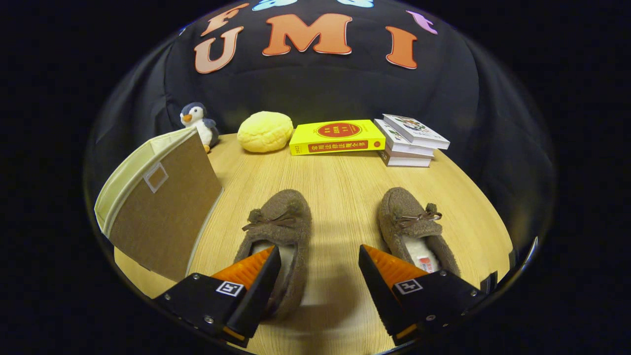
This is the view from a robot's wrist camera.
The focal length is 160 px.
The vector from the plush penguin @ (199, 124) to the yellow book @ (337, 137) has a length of 46.0 cm.
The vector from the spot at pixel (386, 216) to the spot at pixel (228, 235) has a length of 25.0 cm.
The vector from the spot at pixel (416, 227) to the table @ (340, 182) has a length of 20.8 cm.
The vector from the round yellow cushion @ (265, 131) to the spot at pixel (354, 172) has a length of 26.0 cm.
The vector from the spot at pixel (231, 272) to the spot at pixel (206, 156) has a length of 25.6 cm.
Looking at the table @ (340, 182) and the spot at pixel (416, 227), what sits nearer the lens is the spot at pixel (416, 227).
